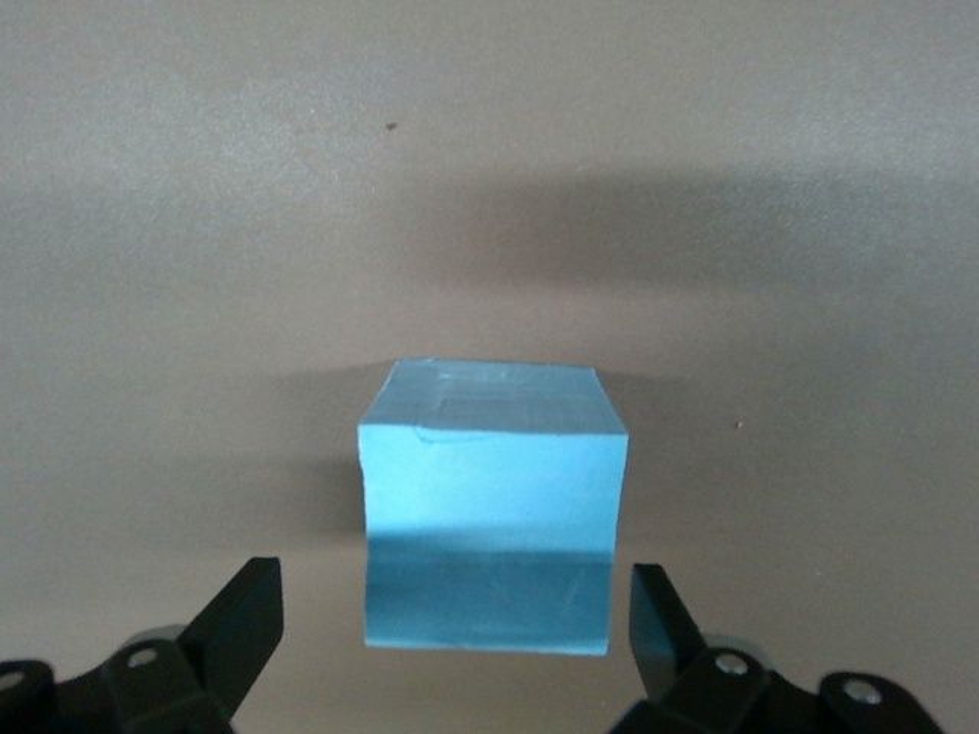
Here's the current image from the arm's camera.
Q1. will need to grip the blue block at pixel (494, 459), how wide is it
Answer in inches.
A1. 2.2

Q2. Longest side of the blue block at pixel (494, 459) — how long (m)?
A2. 0.080

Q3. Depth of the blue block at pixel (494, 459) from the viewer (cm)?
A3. 13.1

